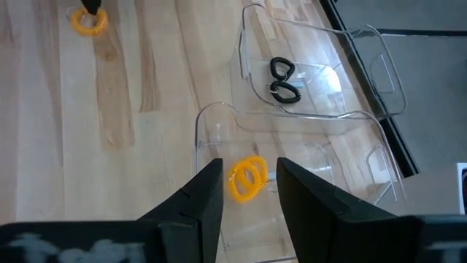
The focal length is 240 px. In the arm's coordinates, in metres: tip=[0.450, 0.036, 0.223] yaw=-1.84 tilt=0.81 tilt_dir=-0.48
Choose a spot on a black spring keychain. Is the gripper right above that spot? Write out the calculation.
Black spring keychain: at (279, 83)
Spot straight below the gripper: (201, 214)
Gap right in the picture ~ 0.123 m
Gap up in the picture ~ 0.222 m
Picture right, in the arm's axes = (cos(yaw), sin(yaw)) = (cos(-1.84), sin(-1.84)) = (-0.266, -0.964)
Picture up, in the arm's axes = (-sin(yaw), cos(yaw)) = (0.964, -0.266)
Move = gap right * picture right + gap up * picture up = 0.123 * (-0.266, -0.964) + 0.222 * (0.964, -0.266) = (0.181, -0.178) m
Goal = tip + move = (0.450, 0.036) + (0.181, -0.178) = (0.631, -0.142) m
Length of the move = sqrt(0.181**2 + (-0.178)**2) = 0.254 m
Lined up (within 0.02 m)? 0.254 >= 0.02, so no
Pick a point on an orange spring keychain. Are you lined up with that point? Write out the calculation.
Orange spring keychain: at (249, 164)
Spot straight below the gripper: (201, 214)
Gap right in the picture ~ 0.061 m
Gap up in the picture ~ 0.069 m
Picture right, in the arm's axes = (cos(yaw), sin(yaw)) = (cos(-1.84), sin(-1.84)) = (-0.266, -0.964)
Picture up, in the arm's axes = (-sin(yaw), cos(yaw)) = (0.964, -0.266)
Move = gap right * picture right + gap up * picture up = 0.061 * (-0.266, -0.964) + 0.069 * (0.964, -0.266) = (0.050, -0.077) m
Goal = tip + move = (0.450, 0.036) + (0.050, -0.077) = (0.500, -0.041) m
Length of the move = sqrt(0.050**2 + (-0.077)**2) = 0.092 m
Lined up (within 0.02 m)? 0.092 >= 0.02, so no
